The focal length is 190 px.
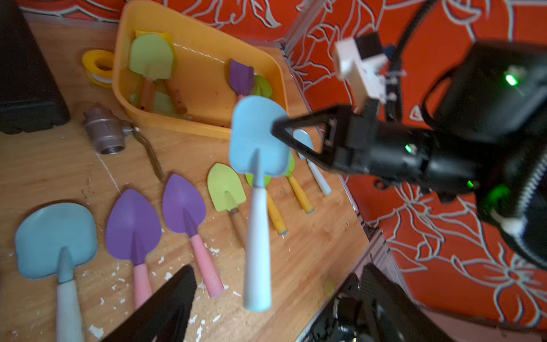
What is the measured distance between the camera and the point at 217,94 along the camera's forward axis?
0.48 metres

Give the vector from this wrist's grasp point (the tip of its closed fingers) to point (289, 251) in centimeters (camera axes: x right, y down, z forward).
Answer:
(3.0, 14.4, 36.8)

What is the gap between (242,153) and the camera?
219 mm

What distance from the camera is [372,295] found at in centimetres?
8.2

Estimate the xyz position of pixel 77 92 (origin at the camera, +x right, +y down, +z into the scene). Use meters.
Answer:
(-0.346, -0.118, 0.331)

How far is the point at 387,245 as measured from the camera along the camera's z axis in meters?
0.68

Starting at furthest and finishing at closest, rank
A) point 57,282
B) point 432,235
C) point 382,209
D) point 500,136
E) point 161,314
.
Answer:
1. point 382,209
2. point 432,235
3. point 57,282
4. point 500,136
5. point 161,314

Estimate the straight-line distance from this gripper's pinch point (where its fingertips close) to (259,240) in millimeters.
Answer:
90

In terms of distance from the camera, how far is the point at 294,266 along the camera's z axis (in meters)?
0.46

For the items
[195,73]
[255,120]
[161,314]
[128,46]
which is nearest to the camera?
[161,314]

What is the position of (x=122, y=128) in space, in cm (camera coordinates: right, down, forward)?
(-26.5, -6.0, 33.0)

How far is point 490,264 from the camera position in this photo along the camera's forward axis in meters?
0.49

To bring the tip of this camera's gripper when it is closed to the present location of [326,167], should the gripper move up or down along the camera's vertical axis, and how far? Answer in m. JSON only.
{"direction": "up", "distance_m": 0.048}

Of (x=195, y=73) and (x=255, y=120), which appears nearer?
(x=255, y=120)

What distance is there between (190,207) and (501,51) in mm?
425

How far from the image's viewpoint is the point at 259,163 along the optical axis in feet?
0.71

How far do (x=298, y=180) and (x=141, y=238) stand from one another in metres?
0.38

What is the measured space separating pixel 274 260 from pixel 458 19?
2.106 ft

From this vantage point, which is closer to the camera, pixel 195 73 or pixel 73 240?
pixel 73 240

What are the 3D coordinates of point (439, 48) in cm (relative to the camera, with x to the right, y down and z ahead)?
(38.3, -25.8, 45.1)

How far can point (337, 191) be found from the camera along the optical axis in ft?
2.04

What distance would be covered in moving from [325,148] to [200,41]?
42.8 cm

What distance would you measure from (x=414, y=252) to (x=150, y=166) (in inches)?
30.82

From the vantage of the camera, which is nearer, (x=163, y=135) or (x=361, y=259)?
(x=163, y=135)

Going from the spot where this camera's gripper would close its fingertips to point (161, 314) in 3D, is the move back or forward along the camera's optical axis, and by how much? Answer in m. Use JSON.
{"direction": "back", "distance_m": 0.022}

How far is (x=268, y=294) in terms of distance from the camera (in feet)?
0.55

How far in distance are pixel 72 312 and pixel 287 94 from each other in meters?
0.64
